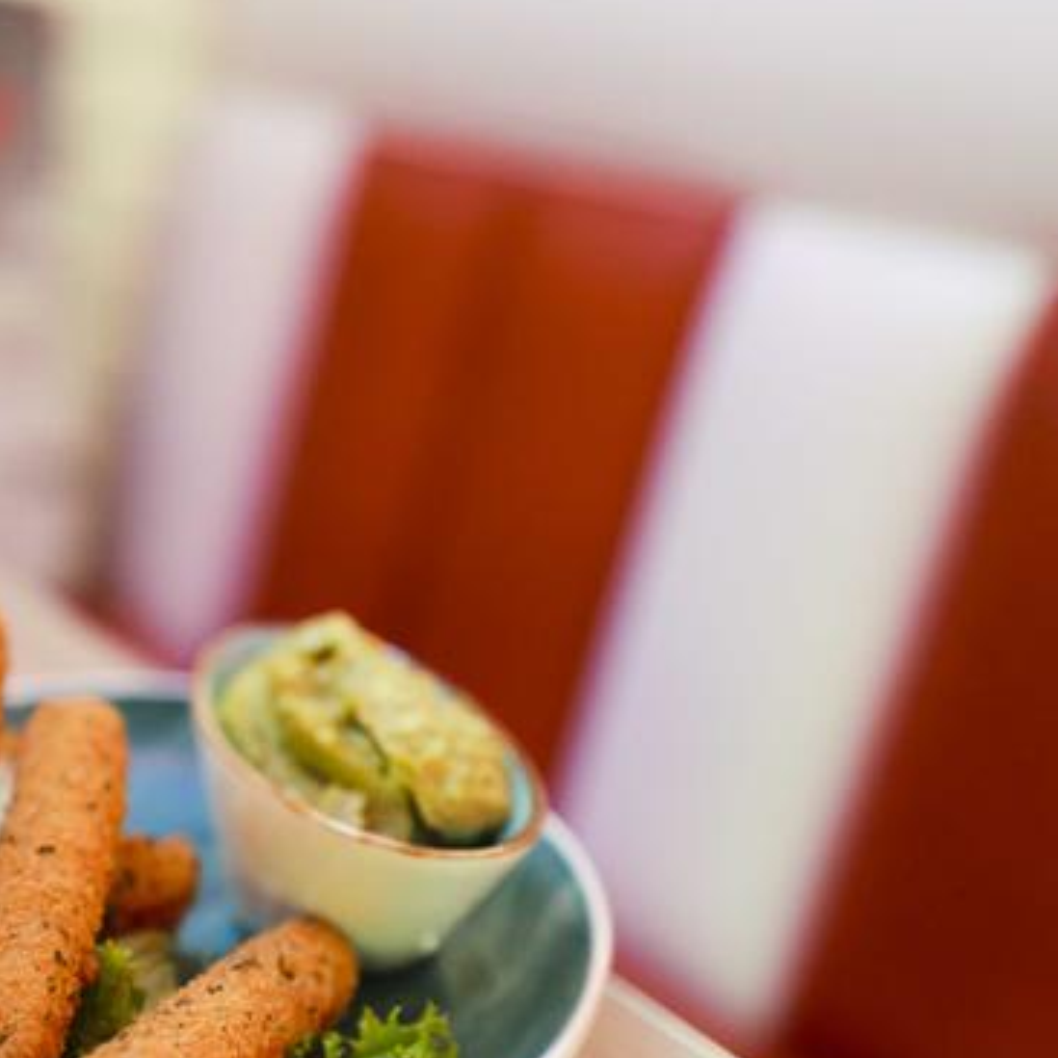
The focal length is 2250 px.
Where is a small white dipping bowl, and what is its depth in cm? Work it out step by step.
Position in the image: (339, 851)
Edge pixels: (200, 758), (472, 912)
Apparent span = √((472 - 200)² + (912 - 758)²) = 313 px
Physical span ≈ 6.4 cm
Distance = focal length · physical span / apparent span = 2250 · 6.4 / 313 = 46.0 cm
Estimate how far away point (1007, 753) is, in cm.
67.9
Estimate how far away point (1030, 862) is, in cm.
66.8
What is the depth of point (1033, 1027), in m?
0.66
